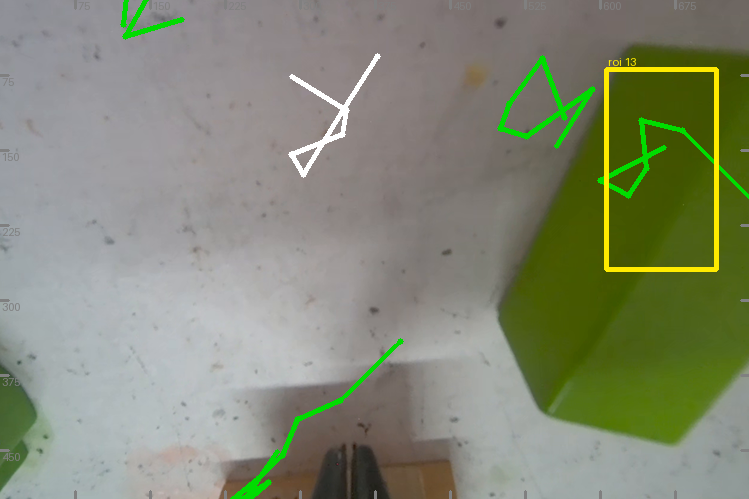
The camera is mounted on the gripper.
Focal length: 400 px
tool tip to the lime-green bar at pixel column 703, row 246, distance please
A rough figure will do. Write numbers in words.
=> Eight centimetres.
